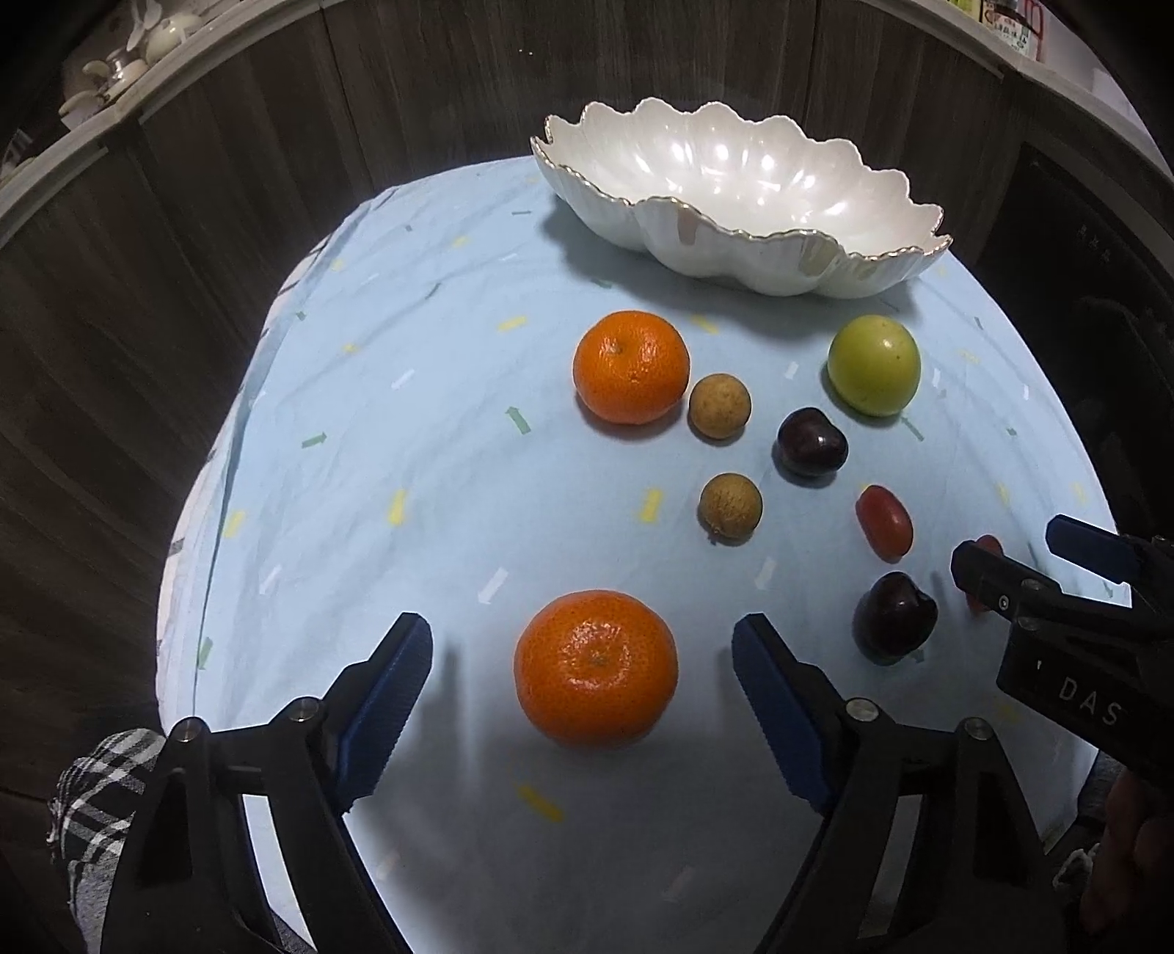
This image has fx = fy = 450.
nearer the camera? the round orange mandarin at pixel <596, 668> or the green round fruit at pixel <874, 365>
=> That would be the round orange mandarin.
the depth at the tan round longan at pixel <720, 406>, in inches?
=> 6.6 in.
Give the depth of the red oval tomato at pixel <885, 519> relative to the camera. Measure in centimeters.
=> Somewhere near 14.6 cm.
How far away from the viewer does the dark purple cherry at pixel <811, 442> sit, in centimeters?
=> It's 15.8 cm away.
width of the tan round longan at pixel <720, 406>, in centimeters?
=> About 2.6 cm, judging by the image.
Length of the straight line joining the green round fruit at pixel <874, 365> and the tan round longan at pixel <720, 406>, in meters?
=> Straight line: 0.077 m.
